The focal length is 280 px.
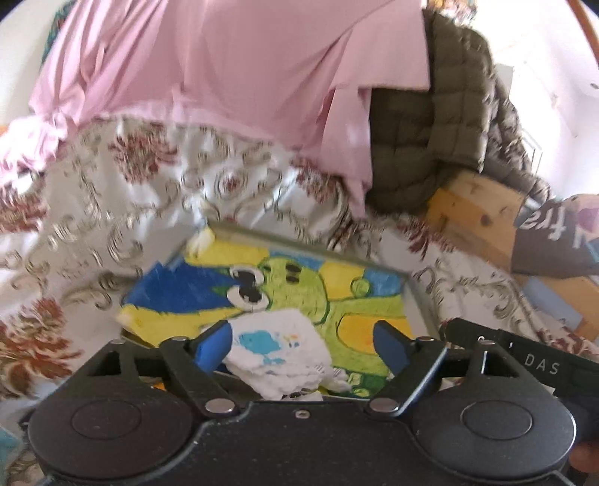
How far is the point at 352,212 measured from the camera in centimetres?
61.7

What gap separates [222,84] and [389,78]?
48.4 centimetres

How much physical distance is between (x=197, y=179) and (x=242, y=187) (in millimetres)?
85

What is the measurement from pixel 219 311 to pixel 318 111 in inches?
26.74

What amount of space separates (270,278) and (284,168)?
0.819 ft

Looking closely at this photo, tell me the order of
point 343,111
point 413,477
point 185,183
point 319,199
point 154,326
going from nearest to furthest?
point 413,477
point 154,326
point 185,183
point 319,199
point 343,111

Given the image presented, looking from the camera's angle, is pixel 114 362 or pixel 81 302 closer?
pixel 114 362

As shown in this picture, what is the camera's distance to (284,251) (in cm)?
44.3

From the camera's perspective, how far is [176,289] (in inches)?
12.26

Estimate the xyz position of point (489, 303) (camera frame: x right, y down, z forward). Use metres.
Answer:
(0.294, 0.072, 0.369)

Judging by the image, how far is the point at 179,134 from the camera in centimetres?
50.7

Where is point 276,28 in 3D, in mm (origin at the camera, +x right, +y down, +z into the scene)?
(-88, -748, 682)

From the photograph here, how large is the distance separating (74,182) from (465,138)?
758 mm

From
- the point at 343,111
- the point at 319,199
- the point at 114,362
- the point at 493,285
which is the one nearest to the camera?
the point at 114,362

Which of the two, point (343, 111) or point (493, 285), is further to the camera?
point (343, 111)

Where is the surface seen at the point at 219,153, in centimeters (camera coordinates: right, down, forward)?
(-16.9, -21.0, 52.1)

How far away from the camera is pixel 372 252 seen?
0.56 m

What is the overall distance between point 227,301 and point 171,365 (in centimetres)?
26.9

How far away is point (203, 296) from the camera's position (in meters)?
0.33

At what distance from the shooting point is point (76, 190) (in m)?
0.34

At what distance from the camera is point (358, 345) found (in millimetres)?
333

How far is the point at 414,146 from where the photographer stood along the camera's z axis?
61.7cm

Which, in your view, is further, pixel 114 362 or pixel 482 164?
pixel 482 164
